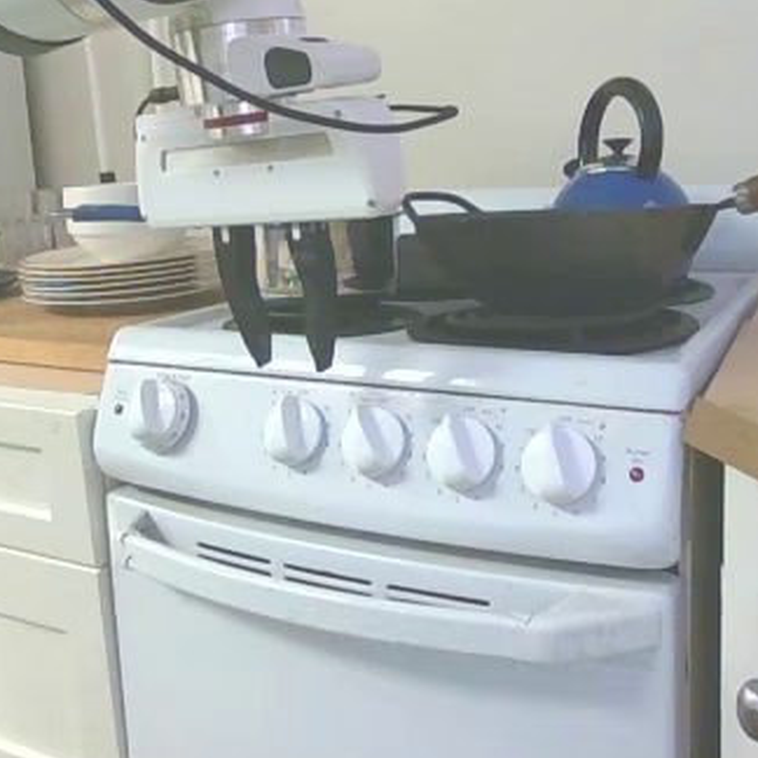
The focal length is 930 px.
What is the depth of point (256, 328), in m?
0.630
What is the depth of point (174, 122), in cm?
61.4
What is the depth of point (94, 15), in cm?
50.3
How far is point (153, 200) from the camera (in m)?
0.637
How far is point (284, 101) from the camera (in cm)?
55.3
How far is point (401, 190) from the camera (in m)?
0.564
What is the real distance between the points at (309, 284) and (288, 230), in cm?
3.7
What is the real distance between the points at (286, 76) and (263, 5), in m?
0.049
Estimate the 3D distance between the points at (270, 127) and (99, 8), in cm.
12.4
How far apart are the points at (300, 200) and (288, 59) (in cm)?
8.7
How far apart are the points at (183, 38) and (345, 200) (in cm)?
13.9
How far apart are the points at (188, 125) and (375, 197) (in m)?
0.148
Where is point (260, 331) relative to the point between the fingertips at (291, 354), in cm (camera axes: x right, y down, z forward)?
-2.2, -1.5, 0.6
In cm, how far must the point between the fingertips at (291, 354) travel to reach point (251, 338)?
2.9
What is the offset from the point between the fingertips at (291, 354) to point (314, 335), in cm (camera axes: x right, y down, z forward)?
1.8, -1.5, -2.7
